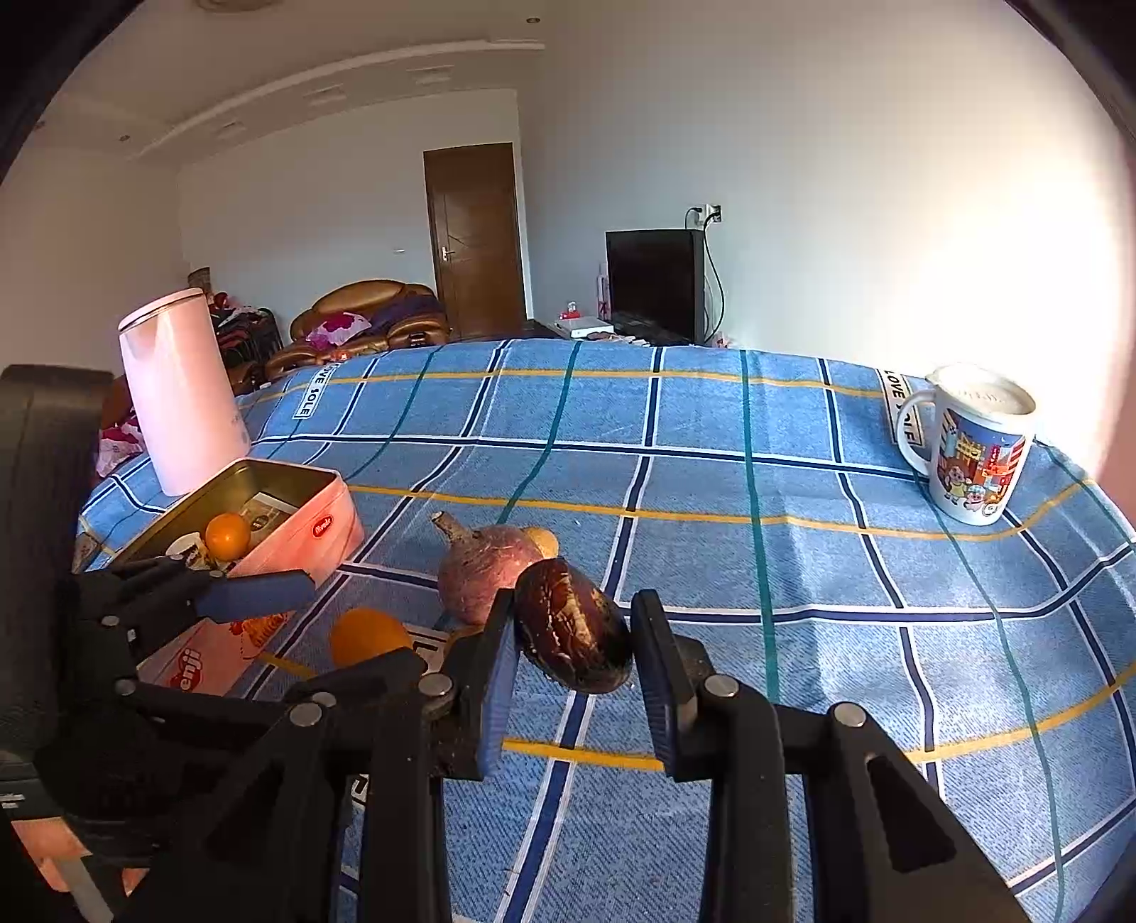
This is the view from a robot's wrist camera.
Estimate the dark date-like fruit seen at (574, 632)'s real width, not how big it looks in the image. 25 millimeters
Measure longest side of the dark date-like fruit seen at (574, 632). 38 millimeters
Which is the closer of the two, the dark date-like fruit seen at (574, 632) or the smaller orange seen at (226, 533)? the dark date-like fruit
